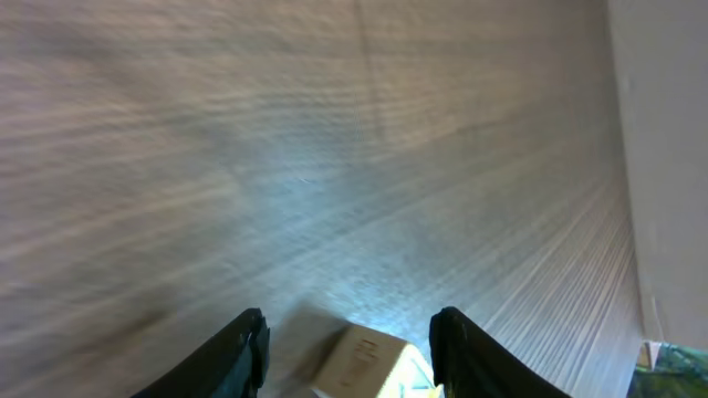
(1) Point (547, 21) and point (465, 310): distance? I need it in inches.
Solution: 10.6 inches
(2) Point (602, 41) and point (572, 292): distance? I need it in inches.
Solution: 12.7 inches
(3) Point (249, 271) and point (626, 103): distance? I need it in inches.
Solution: 22.7 inches
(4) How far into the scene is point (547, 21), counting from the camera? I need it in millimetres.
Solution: 315 millimetres
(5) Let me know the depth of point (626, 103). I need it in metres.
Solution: 0.492 metres
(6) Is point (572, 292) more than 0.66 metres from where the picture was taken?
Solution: no
